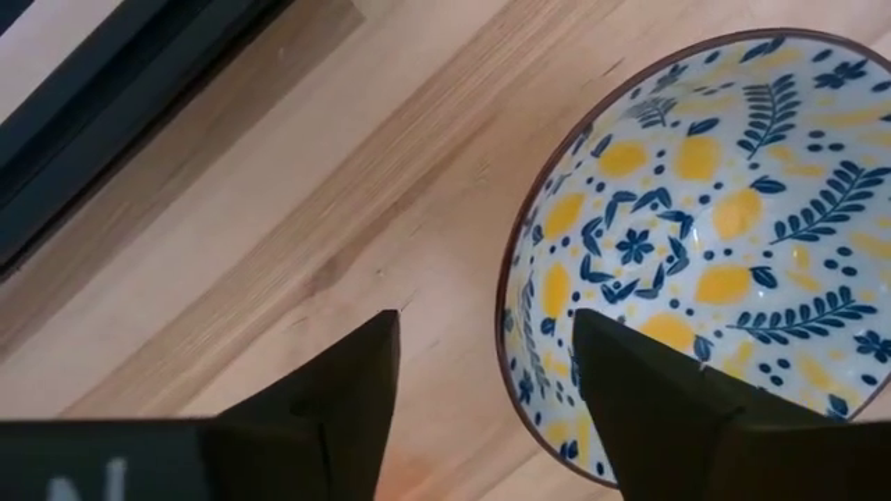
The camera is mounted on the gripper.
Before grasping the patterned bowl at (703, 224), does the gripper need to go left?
no
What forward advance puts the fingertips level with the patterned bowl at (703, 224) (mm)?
51 millimeters
